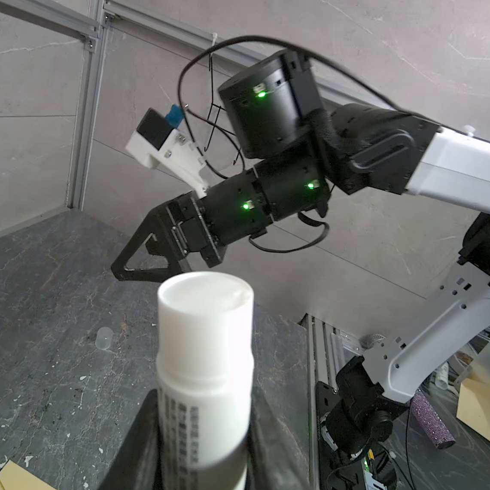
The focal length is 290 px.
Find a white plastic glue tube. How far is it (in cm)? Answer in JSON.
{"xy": [210, 392], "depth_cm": 6.6}
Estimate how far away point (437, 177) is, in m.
0.268
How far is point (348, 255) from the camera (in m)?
0.695
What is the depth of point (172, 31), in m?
0.616
